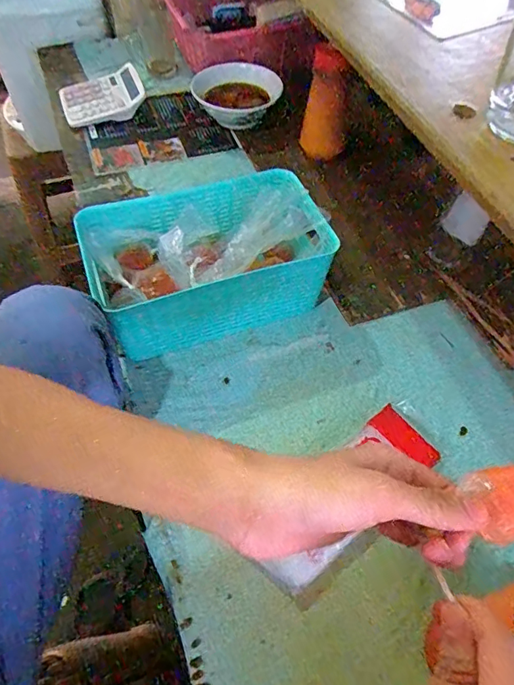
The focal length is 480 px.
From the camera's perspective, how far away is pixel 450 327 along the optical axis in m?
0.631

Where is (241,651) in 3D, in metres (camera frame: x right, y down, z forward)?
(-0.013, 0.269, 0.420)

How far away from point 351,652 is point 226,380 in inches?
11.75

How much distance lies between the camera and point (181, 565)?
0.457 meters

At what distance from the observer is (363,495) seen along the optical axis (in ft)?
0.780

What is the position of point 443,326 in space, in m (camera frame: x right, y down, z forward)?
(0.245, -0.021, 0.632)

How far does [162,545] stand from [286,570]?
121 mm

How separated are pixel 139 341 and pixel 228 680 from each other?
1.094ft

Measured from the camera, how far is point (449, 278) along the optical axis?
66.6 centimetres

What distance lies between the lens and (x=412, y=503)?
0.242m

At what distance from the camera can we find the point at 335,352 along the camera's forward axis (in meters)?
0.604

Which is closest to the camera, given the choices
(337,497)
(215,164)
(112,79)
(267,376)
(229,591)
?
(337,497)

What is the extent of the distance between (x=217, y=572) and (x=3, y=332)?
29.8 centimetres

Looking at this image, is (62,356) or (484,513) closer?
(484,513)

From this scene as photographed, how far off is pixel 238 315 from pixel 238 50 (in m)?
0.624

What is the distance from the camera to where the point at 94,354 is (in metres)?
0.500

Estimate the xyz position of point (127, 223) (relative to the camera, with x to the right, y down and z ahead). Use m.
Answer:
(-0.159, -0.146, 0.590)

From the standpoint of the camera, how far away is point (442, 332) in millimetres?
627

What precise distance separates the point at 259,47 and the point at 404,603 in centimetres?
92.8

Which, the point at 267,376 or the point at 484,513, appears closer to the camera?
the point at 484,513

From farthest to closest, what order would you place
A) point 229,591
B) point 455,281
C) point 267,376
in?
point 455,281
point 267,376
point 229,591

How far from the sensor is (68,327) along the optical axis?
1.523ft
